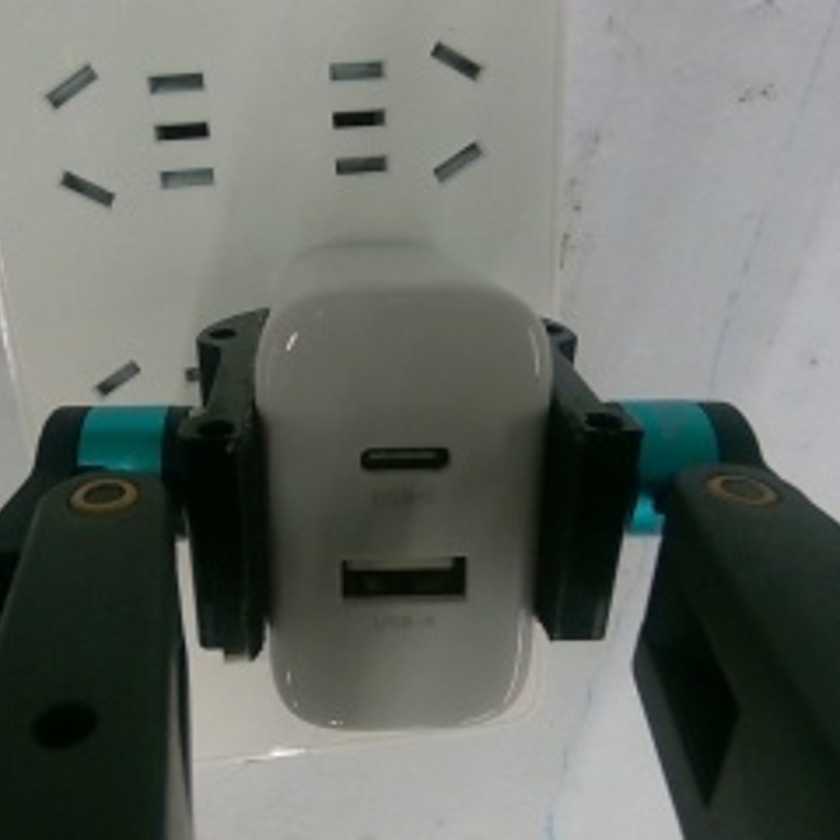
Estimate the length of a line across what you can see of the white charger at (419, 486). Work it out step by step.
Real size ≈ 3.1 cm
Endpoints: (271, 486), (537, 486)
Size in the image = 537 - 271 = 266 px
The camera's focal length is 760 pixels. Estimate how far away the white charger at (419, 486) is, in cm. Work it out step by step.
Depth = focal length * real size / size in the image = 760 * 3.1 / 266 = 8.9 cm
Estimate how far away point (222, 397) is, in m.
0.087
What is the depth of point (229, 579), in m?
0.084
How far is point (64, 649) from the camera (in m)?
0.056
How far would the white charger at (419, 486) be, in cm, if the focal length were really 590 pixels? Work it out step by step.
Depth = focal length * real size / size in the image = 590 * 3.1 / 266 = 6.9 cm
